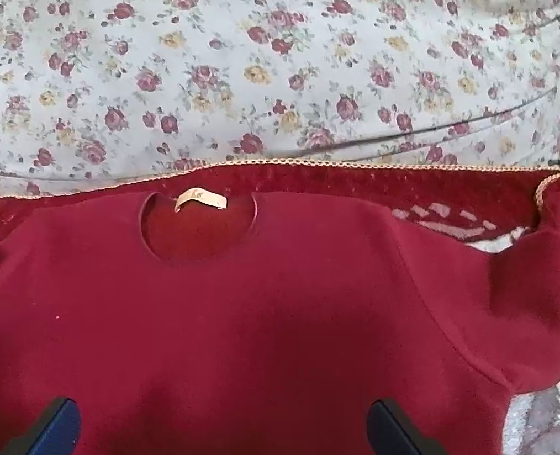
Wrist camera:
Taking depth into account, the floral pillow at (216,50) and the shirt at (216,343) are 314 mm apart.
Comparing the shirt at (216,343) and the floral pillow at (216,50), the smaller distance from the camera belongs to the shirt.
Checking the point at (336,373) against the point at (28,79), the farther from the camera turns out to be the point at (28,79).
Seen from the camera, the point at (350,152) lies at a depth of 374 mm.
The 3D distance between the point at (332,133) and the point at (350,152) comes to 30 mm.
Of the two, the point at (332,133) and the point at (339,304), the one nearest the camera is the point at (339,304).
